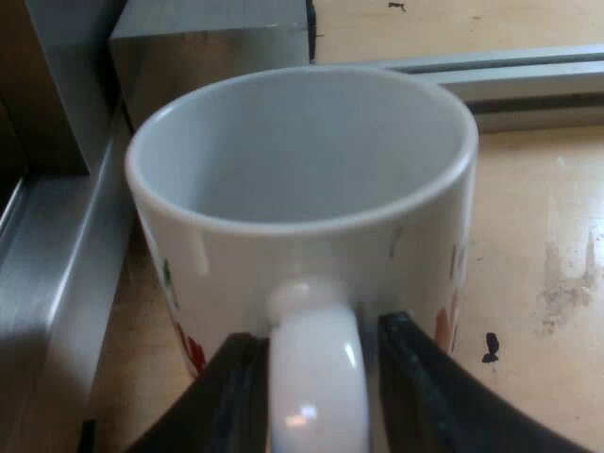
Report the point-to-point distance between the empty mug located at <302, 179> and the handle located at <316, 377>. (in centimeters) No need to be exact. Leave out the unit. 10
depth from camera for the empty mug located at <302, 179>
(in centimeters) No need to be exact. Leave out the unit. 18
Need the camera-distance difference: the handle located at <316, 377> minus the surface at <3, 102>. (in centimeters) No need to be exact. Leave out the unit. -10
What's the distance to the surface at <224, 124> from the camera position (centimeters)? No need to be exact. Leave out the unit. 16
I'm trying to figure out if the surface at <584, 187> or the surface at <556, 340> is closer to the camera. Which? surface at <556, 340>
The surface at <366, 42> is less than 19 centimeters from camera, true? No
